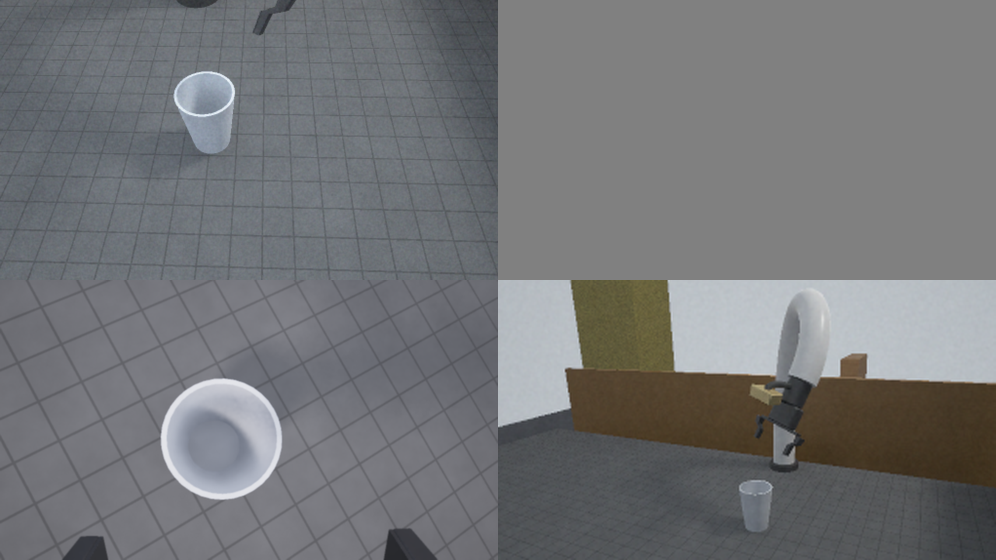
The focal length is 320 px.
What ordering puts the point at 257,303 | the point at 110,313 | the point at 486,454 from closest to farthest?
the point at 110,313
the point at 257,303
the point at 486,454

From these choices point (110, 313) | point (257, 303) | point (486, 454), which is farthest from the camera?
point (486, 454)

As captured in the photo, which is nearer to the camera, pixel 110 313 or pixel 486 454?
pixel 110 313

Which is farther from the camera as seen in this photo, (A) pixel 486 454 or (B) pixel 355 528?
(A) pixel 486 454

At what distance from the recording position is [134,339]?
28.4cm

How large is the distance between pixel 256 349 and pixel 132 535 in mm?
198

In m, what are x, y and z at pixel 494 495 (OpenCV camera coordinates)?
(0.252, 0.078, 0.325)

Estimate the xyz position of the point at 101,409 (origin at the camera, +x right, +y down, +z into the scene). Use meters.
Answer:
(-0.126, -0.009, 0.271)

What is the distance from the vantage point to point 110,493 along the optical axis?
0.264 meters

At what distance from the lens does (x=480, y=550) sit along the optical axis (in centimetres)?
31.4

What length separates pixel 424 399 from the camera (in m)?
0.326

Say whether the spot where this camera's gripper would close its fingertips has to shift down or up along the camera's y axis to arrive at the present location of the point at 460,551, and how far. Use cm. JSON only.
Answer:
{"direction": "down", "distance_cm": 8.7}

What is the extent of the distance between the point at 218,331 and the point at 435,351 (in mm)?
230

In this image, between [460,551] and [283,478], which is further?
[460,551]

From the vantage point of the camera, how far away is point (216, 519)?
0.275 m

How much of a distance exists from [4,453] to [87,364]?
0.096 m

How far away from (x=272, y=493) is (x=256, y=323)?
0.529ft

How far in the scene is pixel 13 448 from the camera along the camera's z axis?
0.840 feet

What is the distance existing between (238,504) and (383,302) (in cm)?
25.5

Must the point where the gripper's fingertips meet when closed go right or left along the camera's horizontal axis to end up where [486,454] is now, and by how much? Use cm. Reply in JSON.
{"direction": "right", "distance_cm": 24.8}

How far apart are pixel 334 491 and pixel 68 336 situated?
276mm

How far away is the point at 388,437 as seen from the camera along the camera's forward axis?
31.4 cm

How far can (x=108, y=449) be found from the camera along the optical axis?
0.880 ft

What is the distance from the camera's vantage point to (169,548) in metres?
0.266

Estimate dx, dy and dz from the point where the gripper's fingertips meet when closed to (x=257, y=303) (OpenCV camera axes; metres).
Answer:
(0.009, -0.155, 0.205)

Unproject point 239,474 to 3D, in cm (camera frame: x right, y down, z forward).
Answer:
(-0.7, 4.0, 23.2)

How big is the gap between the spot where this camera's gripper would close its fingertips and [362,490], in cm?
22.7
